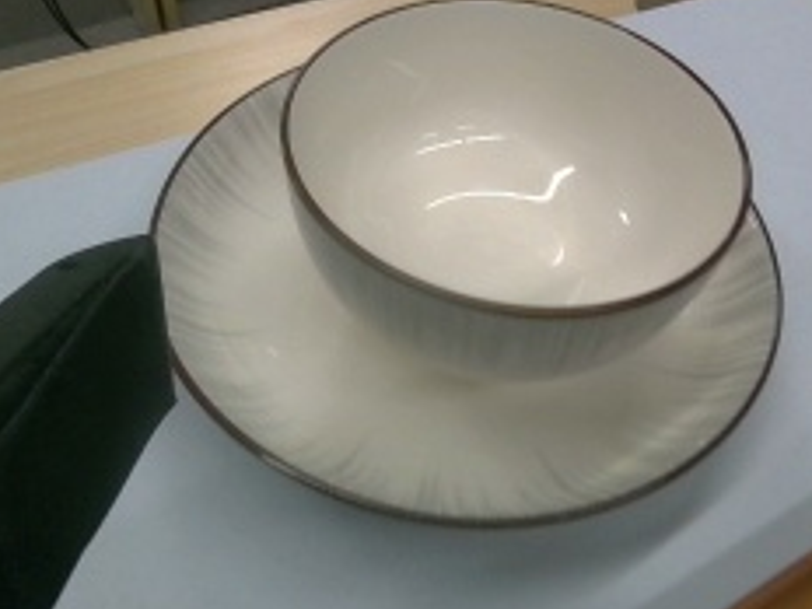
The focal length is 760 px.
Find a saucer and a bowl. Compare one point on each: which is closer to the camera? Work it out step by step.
Saucer: at (435, 446), depth ≈ 20.7 cm
Bowl: at (516, 162), depth ≈ 23.9 cm
Depths: 20.7 < 23.9
Closer: saucer
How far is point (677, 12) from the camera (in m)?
0.370
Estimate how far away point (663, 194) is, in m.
0.212
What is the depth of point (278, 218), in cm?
25.0
